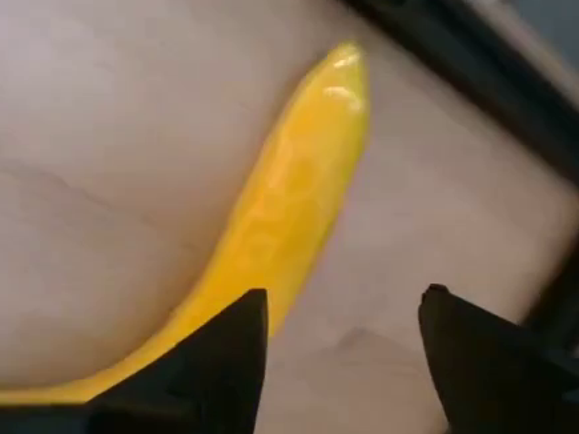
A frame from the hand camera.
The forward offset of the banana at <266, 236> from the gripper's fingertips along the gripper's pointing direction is 5.2 cm.
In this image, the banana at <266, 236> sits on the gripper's left.
